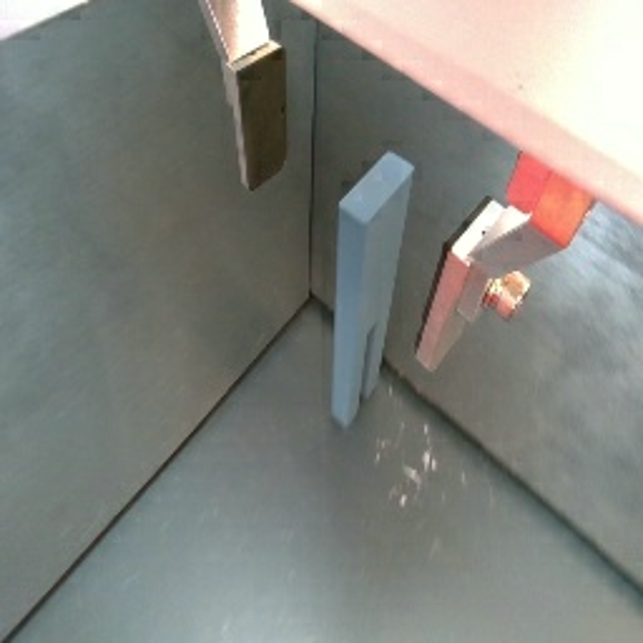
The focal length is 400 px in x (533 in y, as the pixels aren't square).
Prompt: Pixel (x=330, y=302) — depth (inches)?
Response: 13.0 in, roughly.

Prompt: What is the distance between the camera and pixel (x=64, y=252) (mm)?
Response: Around 237 mm.

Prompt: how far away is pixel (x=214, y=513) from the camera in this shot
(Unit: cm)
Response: The depth is 26.3 cm.

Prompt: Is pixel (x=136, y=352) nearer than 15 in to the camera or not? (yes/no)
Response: yes

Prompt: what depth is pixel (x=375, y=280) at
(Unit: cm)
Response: Looks like 20.7 cm.

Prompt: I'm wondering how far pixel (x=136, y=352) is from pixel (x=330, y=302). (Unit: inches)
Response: That's roughly 5.9 in.

